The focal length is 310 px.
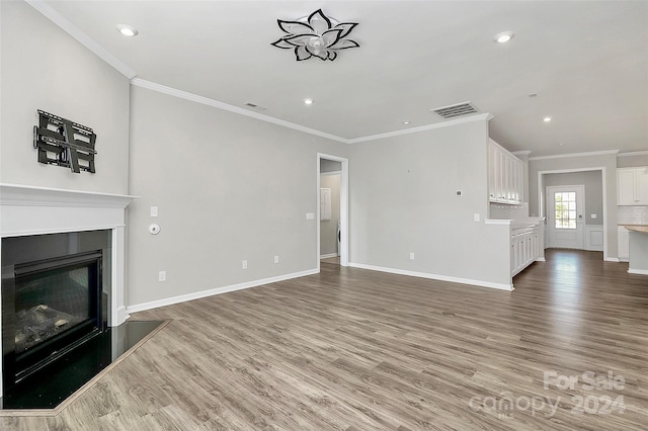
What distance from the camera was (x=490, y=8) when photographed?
2445 mm

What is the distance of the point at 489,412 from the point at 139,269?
3.78 metres

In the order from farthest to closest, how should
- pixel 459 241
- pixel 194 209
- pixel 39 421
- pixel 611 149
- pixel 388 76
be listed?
pixel 611 149 > pixel 459 241 > pixel 194 209 > pixel 388 76 > pixel 39 421

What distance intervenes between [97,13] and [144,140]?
1.54 meters

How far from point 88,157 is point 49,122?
0.48 meters

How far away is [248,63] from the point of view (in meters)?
3.35

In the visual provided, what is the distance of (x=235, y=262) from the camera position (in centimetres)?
479

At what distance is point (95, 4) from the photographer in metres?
2.41

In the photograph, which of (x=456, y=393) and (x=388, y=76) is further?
(x=388, y=76)

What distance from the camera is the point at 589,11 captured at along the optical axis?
8.10 ft

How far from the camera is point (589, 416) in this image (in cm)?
183

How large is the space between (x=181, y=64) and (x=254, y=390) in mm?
3246

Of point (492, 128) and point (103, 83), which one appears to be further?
point (492, 128)

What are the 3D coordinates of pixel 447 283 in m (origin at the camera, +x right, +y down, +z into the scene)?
(2.07, 1.15, 5.29)

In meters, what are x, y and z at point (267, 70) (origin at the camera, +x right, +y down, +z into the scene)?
(-0.63, -1.62, 3.51)

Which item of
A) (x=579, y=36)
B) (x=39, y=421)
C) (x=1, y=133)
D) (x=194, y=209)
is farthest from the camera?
(x=194, y=209)

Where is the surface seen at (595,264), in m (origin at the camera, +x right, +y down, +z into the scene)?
(6.16, 1.11, 7.11)

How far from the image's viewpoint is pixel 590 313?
145 inches

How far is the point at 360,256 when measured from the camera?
6758mm

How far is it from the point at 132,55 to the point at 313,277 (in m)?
4.17

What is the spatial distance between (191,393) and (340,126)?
4.80 meters

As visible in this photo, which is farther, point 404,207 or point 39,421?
point 404,207

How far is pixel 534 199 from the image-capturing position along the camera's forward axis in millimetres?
8945
